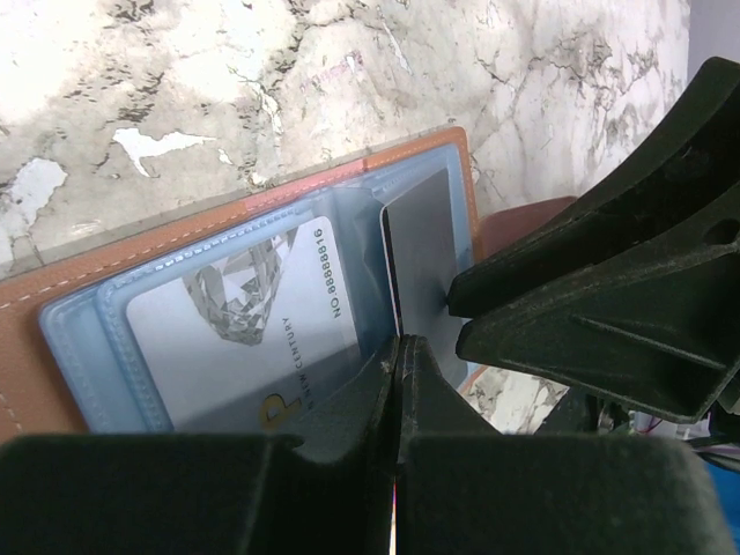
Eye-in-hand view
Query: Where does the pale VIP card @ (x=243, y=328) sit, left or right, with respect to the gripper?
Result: Left
